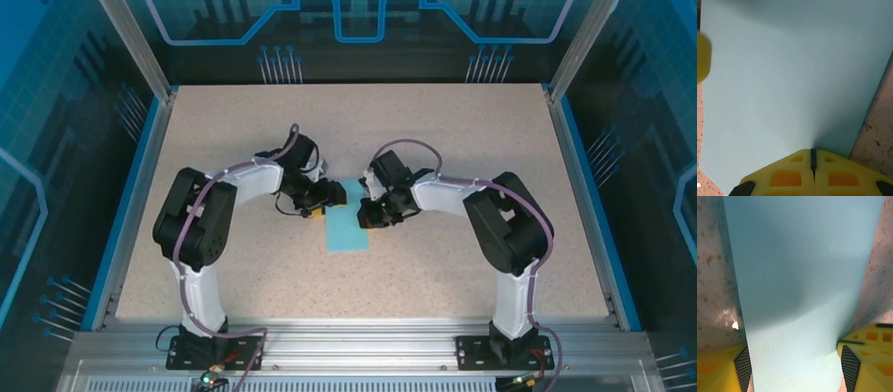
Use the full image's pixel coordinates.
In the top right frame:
I need the distance from the fingertips to the paper at pixel [796, 56]. No need to be exact.
50 mm

